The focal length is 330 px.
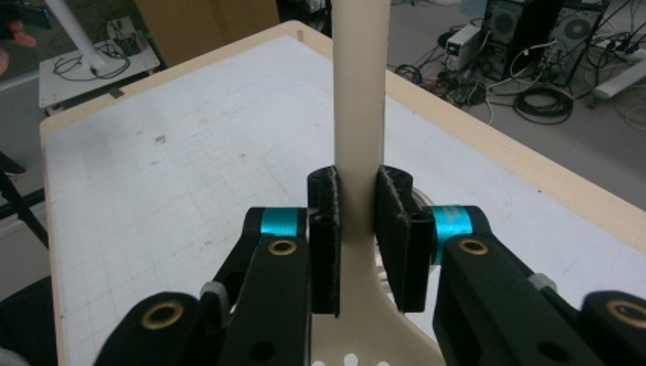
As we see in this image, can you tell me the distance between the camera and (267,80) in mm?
611

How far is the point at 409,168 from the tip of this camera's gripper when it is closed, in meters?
0.327

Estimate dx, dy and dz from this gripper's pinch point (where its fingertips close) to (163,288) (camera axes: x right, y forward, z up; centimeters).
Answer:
(-17.9, 24.0, -10.7)

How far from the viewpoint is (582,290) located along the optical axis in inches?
11.76

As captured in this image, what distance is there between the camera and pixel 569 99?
139.1cm

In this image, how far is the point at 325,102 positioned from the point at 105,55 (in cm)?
213.6

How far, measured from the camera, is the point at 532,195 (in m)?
0.374

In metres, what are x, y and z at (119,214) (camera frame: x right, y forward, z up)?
(-0.267, 0.433, -0.042)

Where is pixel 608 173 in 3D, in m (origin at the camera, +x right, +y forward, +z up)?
(1.007, 1.158, 0.033)

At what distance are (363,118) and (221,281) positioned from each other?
57mm

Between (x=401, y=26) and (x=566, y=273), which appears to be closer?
(x=566, y=273)

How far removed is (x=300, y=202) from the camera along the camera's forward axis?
408 millimetres

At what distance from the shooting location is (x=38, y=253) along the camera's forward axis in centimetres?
123.9

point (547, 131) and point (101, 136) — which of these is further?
point (547, 131)

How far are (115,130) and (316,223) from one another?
0.611m

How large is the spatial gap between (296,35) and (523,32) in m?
1.166

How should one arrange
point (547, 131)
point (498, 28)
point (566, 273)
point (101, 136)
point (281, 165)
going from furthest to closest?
point (498, 28)
point (547, 131)
point (101, 136)
point (281, 165)
point (566, 273)

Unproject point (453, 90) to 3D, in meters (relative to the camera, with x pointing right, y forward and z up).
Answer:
(0.614, 1.555, 0.431)

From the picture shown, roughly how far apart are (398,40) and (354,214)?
2106 millimetres

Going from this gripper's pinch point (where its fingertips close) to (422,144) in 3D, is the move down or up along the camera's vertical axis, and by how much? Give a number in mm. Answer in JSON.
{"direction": "up", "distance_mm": 59}

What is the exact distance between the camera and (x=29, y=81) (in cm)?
222.5

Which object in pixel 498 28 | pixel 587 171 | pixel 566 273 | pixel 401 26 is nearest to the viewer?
pixel 566 273

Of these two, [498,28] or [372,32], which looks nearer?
[372,32]

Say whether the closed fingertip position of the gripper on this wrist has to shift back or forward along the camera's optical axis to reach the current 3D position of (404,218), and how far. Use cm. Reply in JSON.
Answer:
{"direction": "back", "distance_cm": 3.5}

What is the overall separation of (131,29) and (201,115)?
1950mm

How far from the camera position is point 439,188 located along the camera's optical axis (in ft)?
1.299

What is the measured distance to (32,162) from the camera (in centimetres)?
162.7
